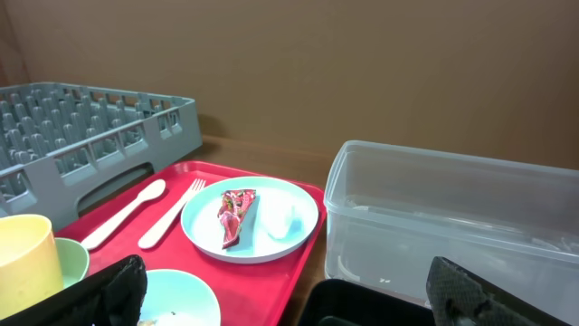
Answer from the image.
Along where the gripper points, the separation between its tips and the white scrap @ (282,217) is 26.2 centimetres.
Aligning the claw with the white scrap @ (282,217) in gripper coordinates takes 0.7 centimetres to the left and 16.5 centimetres down.
